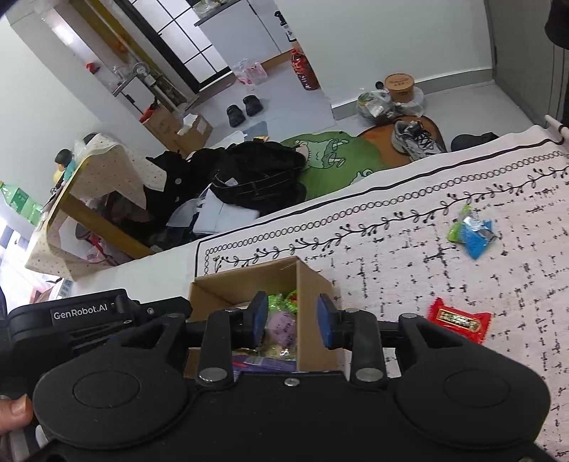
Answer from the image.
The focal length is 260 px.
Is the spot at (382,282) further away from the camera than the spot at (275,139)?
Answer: No
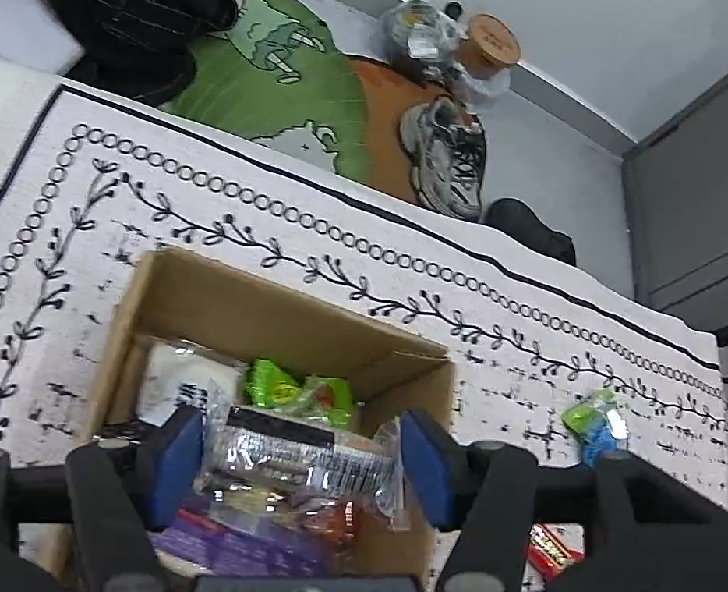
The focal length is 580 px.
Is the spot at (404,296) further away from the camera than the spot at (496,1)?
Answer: No
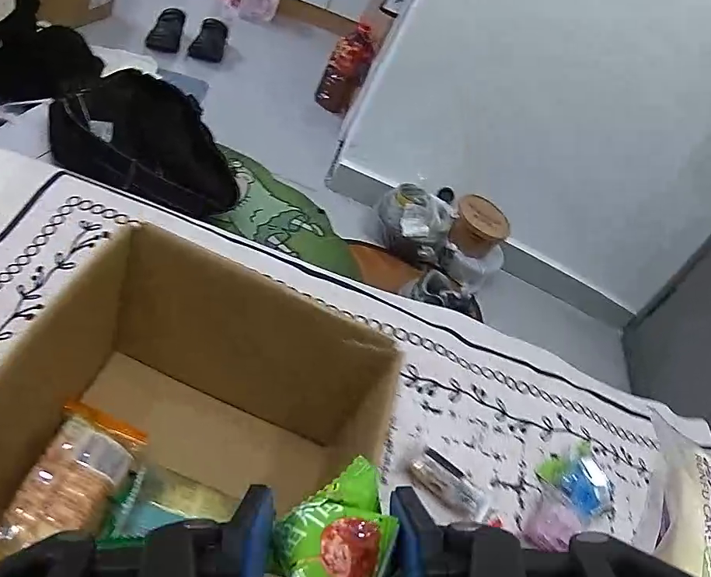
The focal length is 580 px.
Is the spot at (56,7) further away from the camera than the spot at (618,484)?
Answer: Yes
